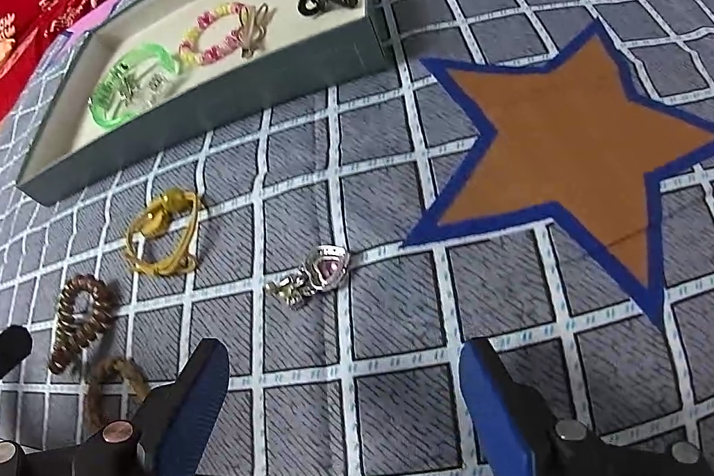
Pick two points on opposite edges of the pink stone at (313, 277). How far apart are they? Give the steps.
Actual size: about 3.3 cm
Edge pixels: (281, 300), (348, 253)
Size in the image = sqrt((348 - 281)^2 + (300 - 253)^2) = 82 px
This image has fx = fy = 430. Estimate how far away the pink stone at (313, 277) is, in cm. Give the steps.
Depth = focal length * actual size / size in the image = 430 * 3.3 / 82 = 17.3 cm
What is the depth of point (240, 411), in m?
0.159
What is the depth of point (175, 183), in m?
0.230
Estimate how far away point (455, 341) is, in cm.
14.2
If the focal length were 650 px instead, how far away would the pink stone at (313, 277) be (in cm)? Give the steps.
Depth = focal length * actual size / size in the image = 650 * 3.3 / 82 = 26.2 cm
